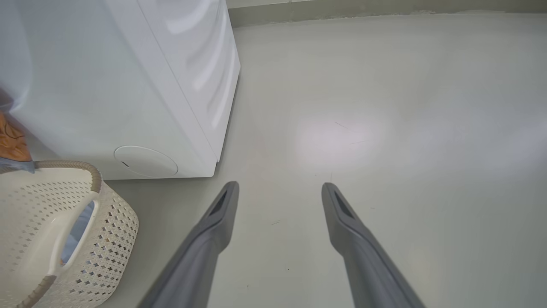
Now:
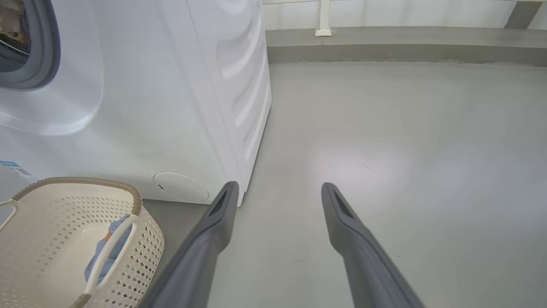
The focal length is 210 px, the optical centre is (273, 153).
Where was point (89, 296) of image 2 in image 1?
[54, 277]
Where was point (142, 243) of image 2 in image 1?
[109, 221]
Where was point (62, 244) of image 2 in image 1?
[32, 235]
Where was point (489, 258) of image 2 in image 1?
[458, 198]
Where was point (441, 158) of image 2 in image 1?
[412, 109]
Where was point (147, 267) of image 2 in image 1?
[120, 245]
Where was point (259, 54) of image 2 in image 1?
[217, 10]
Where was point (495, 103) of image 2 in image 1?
[465, 52]
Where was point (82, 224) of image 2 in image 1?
[50, 213]
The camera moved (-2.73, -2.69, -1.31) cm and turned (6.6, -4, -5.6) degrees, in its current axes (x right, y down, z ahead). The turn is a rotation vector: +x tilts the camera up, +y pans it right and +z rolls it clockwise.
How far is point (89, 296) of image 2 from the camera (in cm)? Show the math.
Same point in image 1: (54, 277)
Lens distortion: too large to triangulate
Depth ≈ 22.9 cm
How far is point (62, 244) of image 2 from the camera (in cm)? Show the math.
Same point in image 1: (32, 235)
Lens distortion: too large to triangulate
Depth ≈ 41.3 cm
